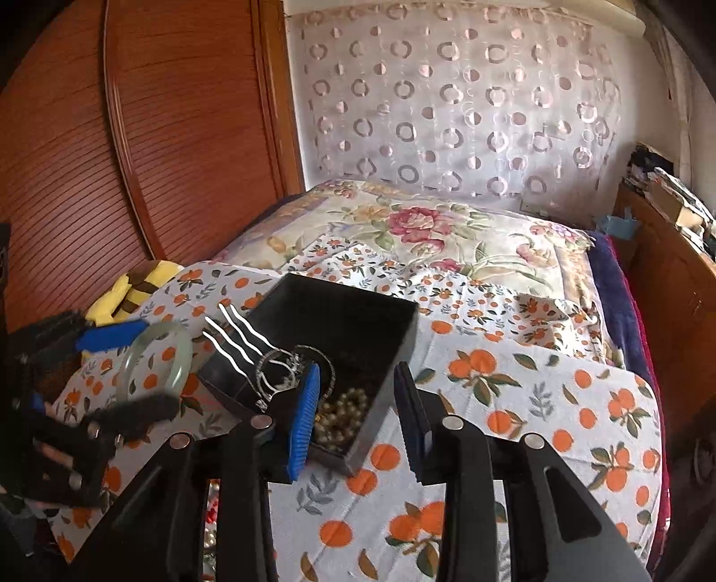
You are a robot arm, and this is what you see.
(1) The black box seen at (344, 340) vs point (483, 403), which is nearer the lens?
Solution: point (483, 403)
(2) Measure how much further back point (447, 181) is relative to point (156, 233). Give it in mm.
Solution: 1050
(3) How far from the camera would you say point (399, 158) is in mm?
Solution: 1792
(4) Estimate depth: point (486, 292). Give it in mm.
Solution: 688
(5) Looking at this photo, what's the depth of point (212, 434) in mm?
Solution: 188
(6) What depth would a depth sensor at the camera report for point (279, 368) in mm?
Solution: 215
